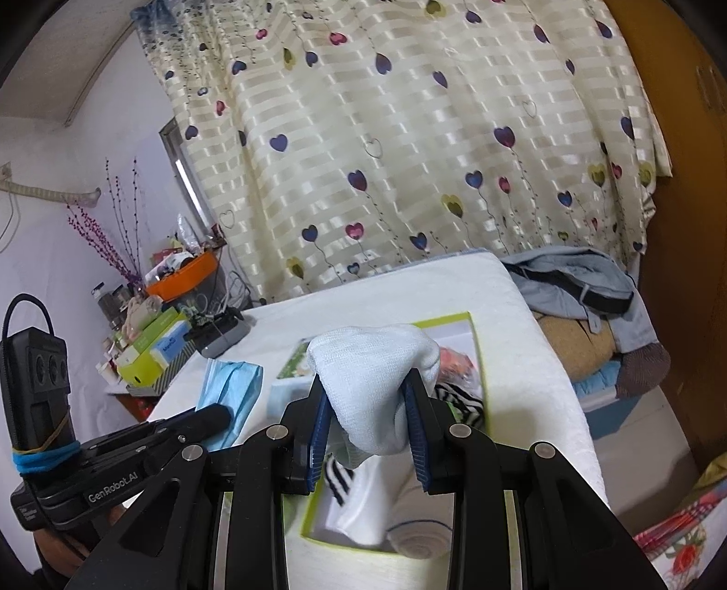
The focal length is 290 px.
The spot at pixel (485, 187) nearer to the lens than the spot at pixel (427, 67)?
No

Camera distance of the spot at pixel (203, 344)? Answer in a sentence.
In this image, the depth of the spot at pixel (203, 344) is roughly 57.6 cm.

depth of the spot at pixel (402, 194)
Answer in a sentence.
The spot at pixel (402, 194) is at a depth of 68.2 cm.

